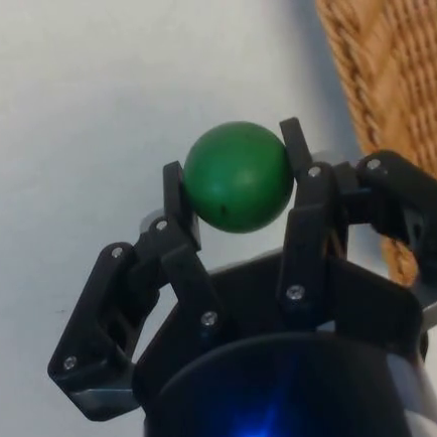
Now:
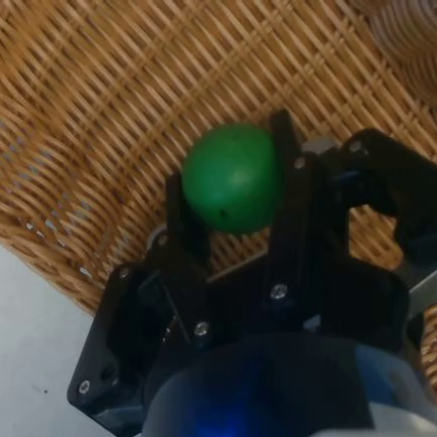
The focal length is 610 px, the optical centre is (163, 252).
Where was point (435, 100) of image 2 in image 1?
out of view
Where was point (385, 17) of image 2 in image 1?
out of view
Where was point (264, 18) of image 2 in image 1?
out of view
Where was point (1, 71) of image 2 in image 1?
out of view
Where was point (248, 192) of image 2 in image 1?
moved
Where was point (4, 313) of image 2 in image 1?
[223, 113]
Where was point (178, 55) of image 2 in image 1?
out of view
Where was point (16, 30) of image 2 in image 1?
out of view
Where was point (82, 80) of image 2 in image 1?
out of view
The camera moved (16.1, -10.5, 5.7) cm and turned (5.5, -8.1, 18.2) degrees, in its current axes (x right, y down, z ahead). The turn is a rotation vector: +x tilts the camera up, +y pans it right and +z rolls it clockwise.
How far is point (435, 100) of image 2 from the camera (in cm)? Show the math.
In image 1: out of view, so can't triangulate
Depth: about 25.8 cm
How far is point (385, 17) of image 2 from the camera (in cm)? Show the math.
In image 1: out of view, so can't triangulate
Depth: about 24.1 cm
